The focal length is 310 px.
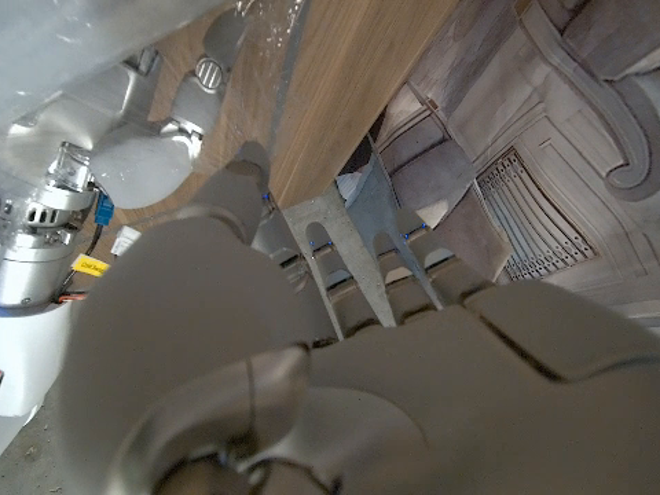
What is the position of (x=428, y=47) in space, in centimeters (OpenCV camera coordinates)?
(15.9, -30.0, 51.9)

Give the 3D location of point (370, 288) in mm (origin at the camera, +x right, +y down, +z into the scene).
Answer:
(117, 111, 912)

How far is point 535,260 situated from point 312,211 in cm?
58.2

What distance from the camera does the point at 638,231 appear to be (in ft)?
1.309

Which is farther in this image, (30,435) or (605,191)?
(30,435)

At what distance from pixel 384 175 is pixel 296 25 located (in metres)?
0.422

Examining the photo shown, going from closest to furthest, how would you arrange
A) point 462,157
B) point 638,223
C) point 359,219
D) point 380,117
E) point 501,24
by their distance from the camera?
point 638,223
point 501,24
point 462,157
point 380,117
point 359,219

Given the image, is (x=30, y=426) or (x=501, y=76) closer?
(x=501, y=76)

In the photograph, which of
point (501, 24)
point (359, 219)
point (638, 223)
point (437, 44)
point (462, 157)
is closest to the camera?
point (638, 223)

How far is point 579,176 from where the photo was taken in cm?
42.2

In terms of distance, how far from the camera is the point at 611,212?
1.362ft

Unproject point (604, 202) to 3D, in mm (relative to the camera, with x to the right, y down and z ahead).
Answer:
(351, -52, 416)

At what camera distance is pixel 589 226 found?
439 millimetres

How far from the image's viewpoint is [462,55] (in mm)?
500

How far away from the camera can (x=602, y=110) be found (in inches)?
14.78

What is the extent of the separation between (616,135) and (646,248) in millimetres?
132

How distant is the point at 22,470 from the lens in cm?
54.9

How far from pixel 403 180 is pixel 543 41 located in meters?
0.315

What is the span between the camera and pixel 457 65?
0.513 m

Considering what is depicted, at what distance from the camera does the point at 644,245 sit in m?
0.396

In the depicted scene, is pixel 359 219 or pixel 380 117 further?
pixel 359 219

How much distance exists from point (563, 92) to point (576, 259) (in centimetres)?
21.6

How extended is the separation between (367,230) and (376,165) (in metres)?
0.188
